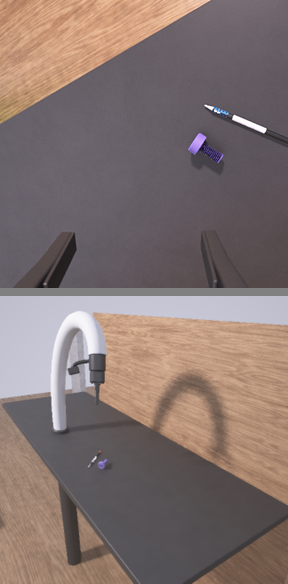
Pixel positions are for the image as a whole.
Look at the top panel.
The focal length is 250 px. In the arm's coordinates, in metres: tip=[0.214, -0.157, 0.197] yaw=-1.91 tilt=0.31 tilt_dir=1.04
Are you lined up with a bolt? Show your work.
Bolt: at (204, 147)
Where the gripper would land: (207, 137)
Offset right in the picture ≈ -0.001 m
Offset up in the picture ≈ -0.011 m
Picture right, in the arm's axes = (cos(yaw), sin(yaw)) = (cos(-1.91), sin(-1.91)) = (-0.333, -0.943)
Picture up, in the arm's axes = (-sin(yaw), cos(yaw)) = (0.943, -0.333)
Move = offset right * picture right + offset up * picture up = -0.001 * (-0.333, -0.943) + (-0.011) * (0.943, -0.333) = (-0.010, 0.005) m
New position = tip + move = (0.214, -0.157) + (-0.010, 0.005) = (0.204, -0.152) m
Distance to move = sqrt((-0.010)^2 + 0.005^2) = 0.011 m
Lined up (within 0.02 m)? 0.011 < 0.02, so yes
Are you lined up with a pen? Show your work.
Pen: at (258, 128)
Where the gripper would land: (207, 137)
Offset right in the picture ≈ 0.069 m
Offset up in the picture ≈ 0.018 m
Picture right, in the arm's axes = (cos(yaw), sin(yaw)) = (cos(-1.91), sin(-1.91)) = (-0.333, -0.943)
Picture up, in the arm's axes = (-sin(yaw), cos(yaw)) = (0.943, -0.333)
Move = offset right * picture right + offset up * picture up = 0.069 * (-0.333, -0.943) + 0.018 * (0.943, -0.333) = (-0.006, -0.071) m
New position = tip + move = (0.214, -0.157) + (-0.006, -0.071) = (0.208, -0.228) m
Distance to move = sqrt((-0.006)^2 + (-0.071)^2) = 0.071 m
Lined up (within 0.02 m)? 0.071 >= 0.02, so no
